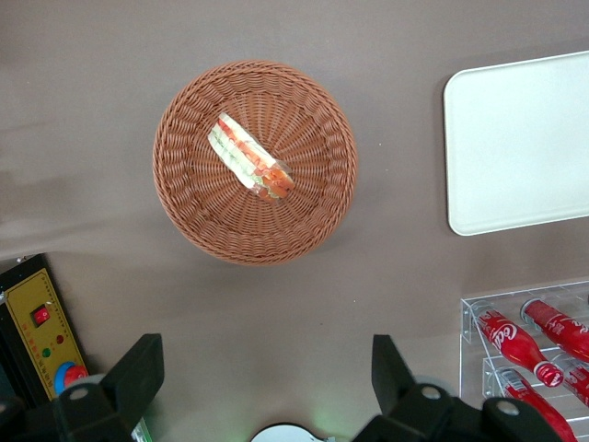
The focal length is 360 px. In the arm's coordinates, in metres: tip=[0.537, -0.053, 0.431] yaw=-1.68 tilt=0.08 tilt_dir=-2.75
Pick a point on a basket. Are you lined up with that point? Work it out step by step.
Basket: pixel (313, 216)
Where the gripper would land: (277, 195)
Error right in the image: about 0.057 m
Error up in the image: about -0.031 m
Image right, in the arm's axes = (cos(yaw), sin(yaw)) = (cos(-1.68), sin(-1.68)) = (-0.109, -0.994)
Image up, in the arm's axes = (-sin(yaw), cos(yaw)) = (0.994, -0.109)
Move = error right * image right + error up * image up = 0.057 * (-0.109, -0.994) + (-0.031) * (0.994, -0.109) = (-0.037, -0.053) m
Goal = tip + move = (0.537, -0.053) + (-0.037, -0.053) = (0.500, -0.106) m
Distance to move = sqrt((-0.037)^2 + (-0.053)^2) = 0.065 m
Lined up (within 0.02 m)? 0.065 >= 0.02, so no
